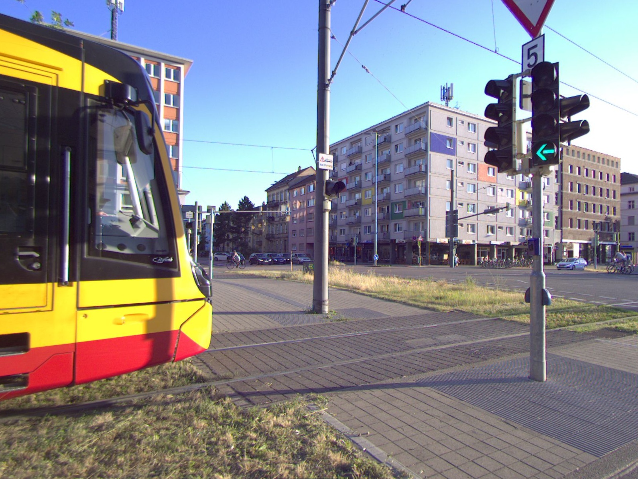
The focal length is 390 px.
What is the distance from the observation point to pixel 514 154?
483cm

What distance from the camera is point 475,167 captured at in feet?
187

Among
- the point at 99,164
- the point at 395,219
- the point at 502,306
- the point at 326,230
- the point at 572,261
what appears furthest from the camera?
the point at 326,230

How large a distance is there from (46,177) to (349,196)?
6607 cm

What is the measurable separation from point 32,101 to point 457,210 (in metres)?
56.3

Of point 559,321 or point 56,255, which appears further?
point 559,321

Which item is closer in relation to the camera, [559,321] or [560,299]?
[559,321]

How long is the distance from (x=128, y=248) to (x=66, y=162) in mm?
876

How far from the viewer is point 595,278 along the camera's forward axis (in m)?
21.4

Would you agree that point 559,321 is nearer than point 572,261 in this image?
Yes

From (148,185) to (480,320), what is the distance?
7065 millimetres

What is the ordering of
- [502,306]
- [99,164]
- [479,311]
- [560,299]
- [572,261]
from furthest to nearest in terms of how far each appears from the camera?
[572,261] → [560,299] → [502,306] → [479,311] → [99,164]

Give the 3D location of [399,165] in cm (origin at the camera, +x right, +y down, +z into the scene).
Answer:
(1185, -1045, 5733)

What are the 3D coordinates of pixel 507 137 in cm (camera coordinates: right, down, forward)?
(221, -115, 459)

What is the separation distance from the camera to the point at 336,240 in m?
71.2

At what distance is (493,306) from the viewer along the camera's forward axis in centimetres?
1007

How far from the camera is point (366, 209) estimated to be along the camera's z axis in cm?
6381

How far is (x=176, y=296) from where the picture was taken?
392 centimetres

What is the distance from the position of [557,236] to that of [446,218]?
30.6 metres

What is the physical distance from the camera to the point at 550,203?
6683 centimetres

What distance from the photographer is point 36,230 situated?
10.6 ft

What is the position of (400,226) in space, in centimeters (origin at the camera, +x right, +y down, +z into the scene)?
(1174, -170, 5613)

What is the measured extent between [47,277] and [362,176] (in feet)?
206
